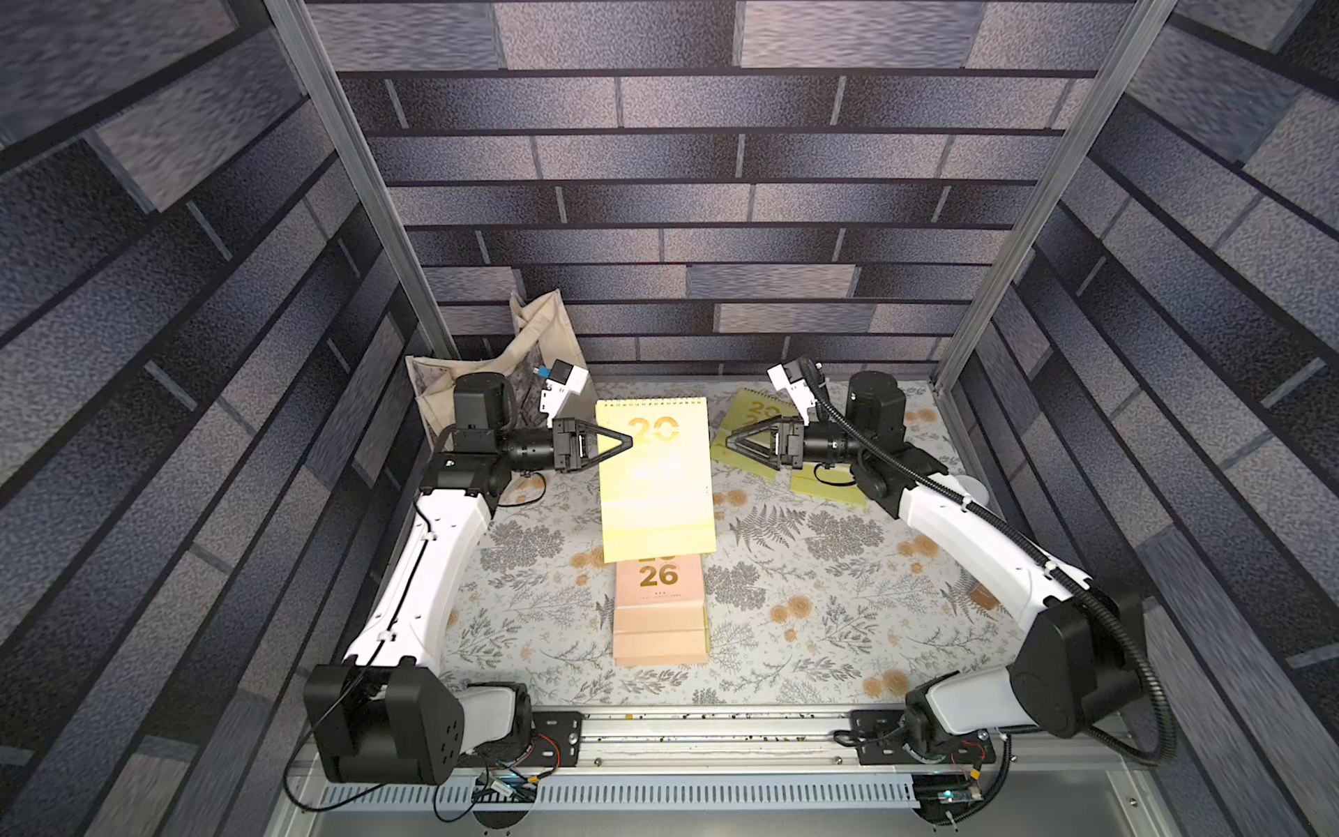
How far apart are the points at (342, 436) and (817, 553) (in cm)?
85.8
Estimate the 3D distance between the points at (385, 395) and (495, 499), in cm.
54.3
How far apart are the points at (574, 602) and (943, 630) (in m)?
0.637
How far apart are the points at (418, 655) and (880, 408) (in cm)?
53.0
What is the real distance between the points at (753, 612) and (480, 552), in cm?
51.7
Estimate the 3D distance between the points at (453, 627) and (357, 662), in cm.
50.1
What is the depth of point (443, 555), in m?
0.476
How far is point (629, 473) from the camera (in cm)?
67.2
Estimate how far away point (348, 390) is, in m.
0.857
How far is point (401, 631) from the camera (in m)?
0.426
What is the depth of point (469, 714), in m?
0.539
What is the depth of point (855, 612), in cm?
88.1
